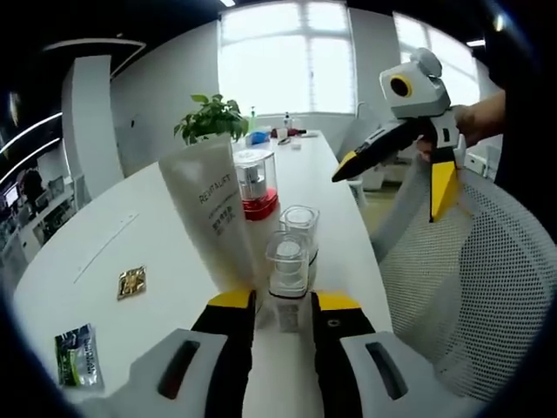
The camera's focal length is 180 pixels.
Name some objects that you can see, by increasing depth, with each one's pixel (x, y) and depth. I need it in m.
white squeeze tube: [201, 181]; 0.087 m
clear plastic bottle: [286, 252]; 0.112 m
clear red container: [255, 169]; 0.134 m
green potted plant: [216, 117]; 0.766 m
blue plastic object: [256, 138]; 1.129 m

